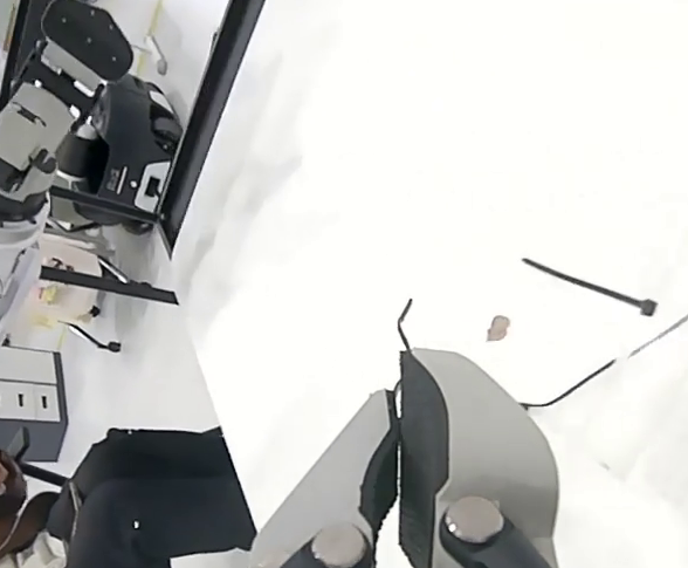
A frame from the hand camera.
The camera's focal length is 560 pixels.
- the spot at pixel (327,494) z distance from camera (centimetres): 9.1
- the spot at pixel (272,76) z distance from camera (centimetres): 50.2
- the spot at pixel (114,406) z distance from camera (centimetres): 246.6
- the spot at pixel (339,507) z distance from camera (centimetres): 8.7
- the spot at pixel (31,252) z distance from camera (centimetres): 51.8
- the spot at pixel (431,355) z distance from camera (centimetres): 11.1
